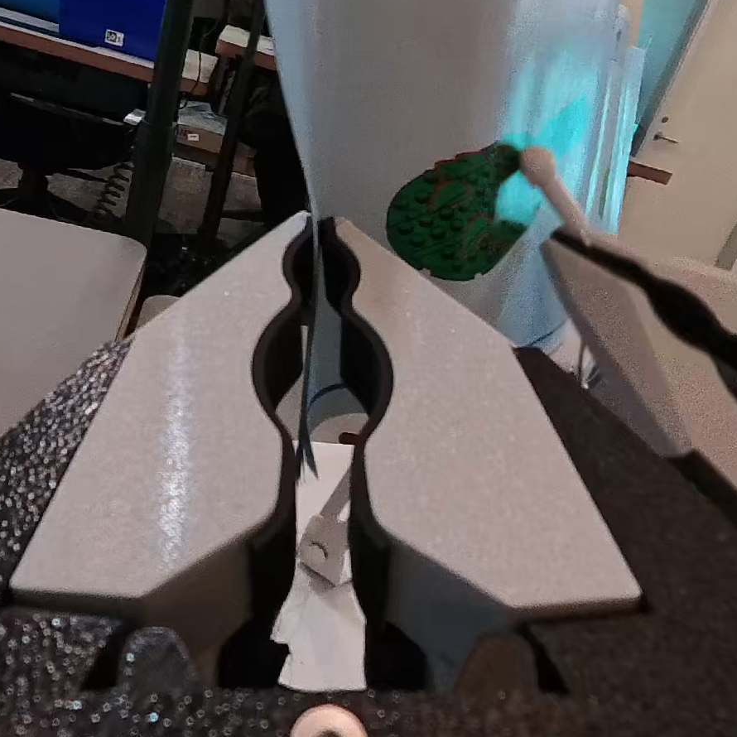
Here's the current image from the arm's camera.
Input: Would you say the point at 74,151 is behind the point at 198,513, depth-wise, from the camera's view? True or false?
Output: true
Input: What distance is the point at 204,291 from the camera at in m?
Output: 0.105
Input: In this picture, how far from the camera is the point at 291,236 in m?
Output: 0.117
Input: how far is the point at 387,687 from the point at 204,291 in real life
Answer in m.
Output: 0.247
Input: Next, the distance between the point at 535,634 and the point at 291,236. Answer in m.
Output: 0.076
